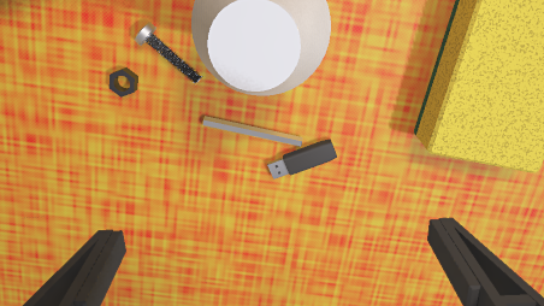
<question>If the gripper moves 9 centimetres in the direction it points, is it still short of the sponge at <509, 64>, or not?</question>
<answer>Yes.</answer>
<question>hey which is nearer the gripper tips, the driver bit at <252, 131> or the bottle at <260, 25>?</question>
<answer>The bottle.</answer>
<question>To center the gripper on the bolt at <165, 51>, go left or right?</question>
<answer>Left.</answer>
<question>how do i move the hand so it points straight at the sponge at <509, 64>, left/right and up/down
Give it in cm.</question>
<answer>13.7 centimetres right, 0.0 centimetres up.</answer>
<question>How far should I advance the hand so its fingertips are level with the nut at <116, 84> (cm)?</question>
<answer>About 20.2 centimetres.</answer>
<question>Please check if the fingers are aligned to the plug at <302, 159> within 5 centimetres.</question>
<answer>No.</answer>
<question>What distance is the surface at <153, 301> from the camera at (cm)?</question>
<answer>About 36.6 centimetres.</answer>
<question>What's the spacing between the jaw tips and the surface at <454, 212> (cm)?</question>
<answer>About 26.6 centimetres.</answer>
